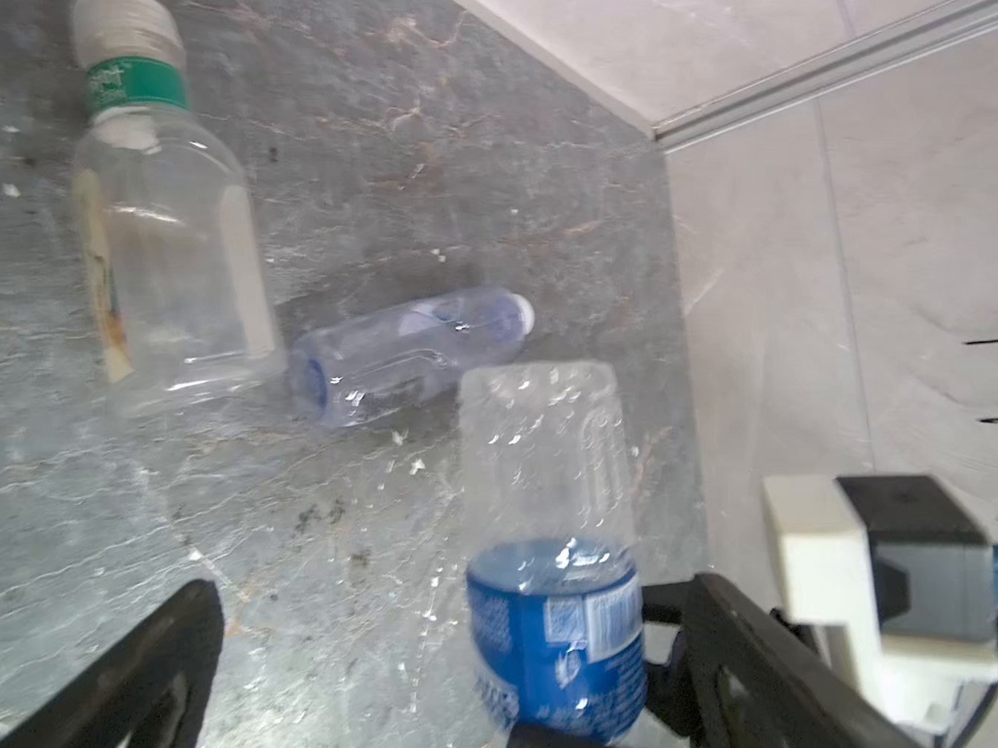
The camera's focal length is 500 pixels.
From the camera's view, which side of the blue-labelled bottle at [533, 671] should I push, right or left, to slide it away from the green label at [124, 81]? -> left
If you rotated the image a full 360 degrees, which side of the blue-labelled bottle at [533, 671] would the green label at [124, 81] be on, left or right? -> left
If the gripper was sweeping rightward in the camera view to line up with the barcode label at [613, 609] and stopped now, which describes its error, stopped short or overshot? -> stopped short
